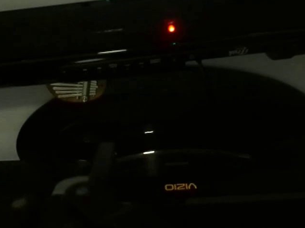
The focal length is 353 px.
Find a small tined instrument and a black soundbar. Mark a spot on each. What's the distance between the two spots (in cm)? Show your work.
Small tined instrument: at (79, 90), depth: about 40.2 cm
Black soundbar: at (28, 39), depth: about 32.9 cm
Offset in the image plane: about 5.6 cm
Depth offset = 40.2 - 32.9 = 7.3 cm
Total distance = sqrt(offset in the image plane^2 + depth offset^2) = sqrt(5.6^2 + 7.3^2) = 9.2 cm
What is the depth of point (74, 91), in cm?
40.2
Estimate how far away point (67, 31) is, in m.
0.328
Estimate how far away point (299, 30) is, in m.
0.310
